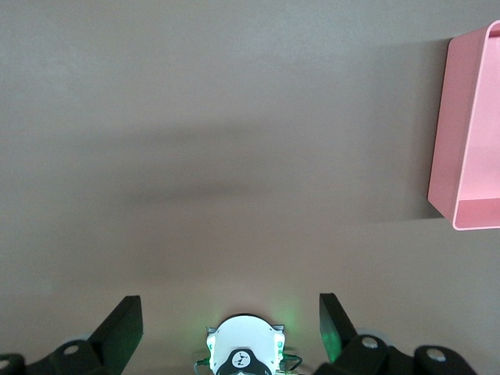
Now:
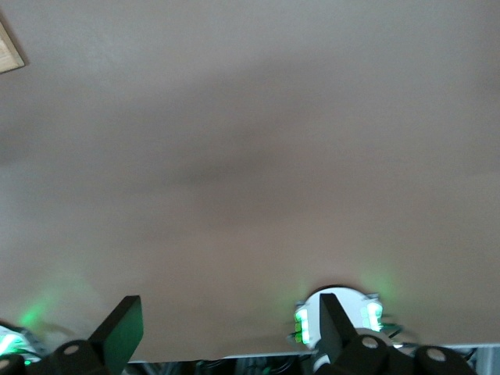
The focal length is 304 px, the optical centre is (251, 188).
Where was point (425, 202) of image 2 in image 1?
[327, 242]
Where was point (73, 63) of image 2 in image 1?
[33, 66]
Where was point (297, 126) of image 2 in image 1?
[229, 161]
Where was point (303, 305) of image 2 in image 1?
[214, 332]
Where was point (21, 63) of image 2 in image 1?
out of view
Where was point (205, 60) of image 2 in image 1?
[159, 90]
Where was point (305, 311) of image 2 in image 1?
[214, 338]
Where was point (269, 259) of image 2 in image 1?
[188, 281]
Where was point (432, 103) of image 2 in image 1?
[336, 160]
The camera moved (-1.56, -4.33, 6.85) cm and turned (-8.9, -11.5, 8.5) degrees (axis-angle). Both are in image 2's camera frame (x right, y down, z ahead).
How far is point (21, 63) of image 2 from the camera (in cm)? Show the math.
Same point in image 1: out of view, so can't triangulate
Depth by eye ~ 49.7 cm
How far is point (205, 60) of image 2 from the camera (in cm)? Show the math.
Same point in image 1: (159, 90)
Lens distortion: small
Corrected for the turn = (159, 90) rotated by (8.9, 11.5, -8.5) degrees = (202, 51)
Disparity in y = 51 - 60 = -9 px, too small to triangulate
Depth by eye ~ 46.3 cm
